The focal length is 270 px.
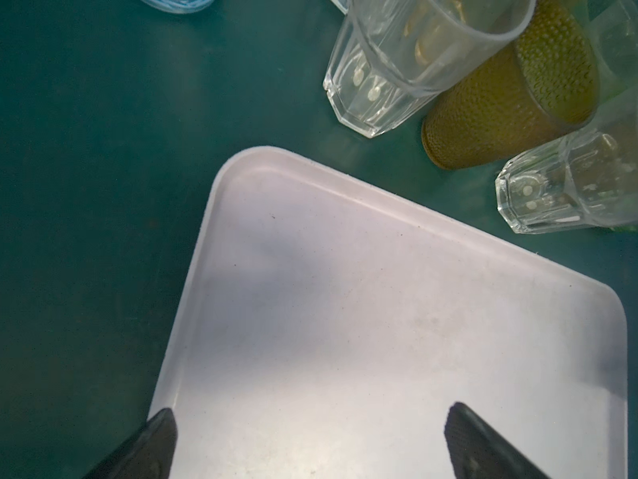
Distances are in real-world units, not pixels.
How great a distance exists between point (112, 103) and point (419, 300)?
0.709 feet

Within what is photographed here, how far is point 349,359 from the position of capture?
0.16m

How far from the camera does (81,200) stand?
0.432 feet

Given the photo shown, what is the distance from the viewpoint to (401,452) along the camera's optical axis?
0.17m

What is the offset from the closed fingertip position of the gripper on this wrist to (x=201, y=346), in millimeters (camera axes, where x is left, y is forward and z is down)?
(59, 47, -5)

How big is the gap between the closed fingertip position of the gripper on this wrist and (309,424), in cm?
7.3

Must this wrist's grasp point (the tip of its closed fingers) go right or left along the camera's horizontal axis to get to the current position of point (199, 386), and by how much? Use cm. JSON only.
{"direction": "left", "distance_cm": 5.9}

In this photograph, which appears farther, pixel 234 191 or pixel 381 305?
pixel 381 305

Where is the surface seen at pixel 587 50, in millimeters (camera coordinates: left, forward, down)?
(-157, 172, -103)

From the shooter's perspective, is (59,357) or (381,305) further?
(381,305)

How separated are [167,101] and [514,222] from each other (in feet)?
0.89

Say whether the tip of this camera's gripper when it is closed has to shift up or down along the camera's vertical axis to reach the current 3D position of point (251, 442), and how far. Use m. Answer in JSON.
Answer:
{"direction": "down", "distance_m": 0.044}

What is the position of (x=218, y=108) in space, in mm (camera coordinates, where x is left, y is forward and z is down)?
(61, 166, -72)

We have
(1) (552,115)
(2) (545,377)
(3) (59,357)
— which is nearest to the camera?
(3) (59,357)

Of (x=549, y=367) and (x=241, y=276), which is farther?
(x=549, y=367)

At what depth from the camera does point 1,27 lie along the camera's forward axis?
134 millimetres

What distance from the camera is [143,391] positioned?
125mm

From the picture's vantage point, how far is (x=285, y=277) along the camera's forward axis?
15.9cm

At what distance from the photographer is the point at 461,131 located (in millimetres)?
183

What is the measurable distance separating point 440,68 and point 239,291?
15.0cm

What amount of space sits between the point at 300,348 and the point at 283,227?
68mm

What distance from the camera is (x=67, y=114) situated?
0.14 m

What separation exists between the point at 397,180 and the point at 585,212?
126 mm

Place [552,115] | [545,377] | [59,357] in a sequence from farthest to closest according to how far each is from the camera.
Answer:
[545,377] → [552,115] → [59,357]

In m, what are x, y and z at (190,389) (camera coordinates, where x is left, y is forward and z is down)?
(0.066, 0.130, 0.072)

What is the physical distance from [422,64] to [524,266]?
0.607ft

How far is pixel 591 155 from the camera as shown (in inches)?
7.00
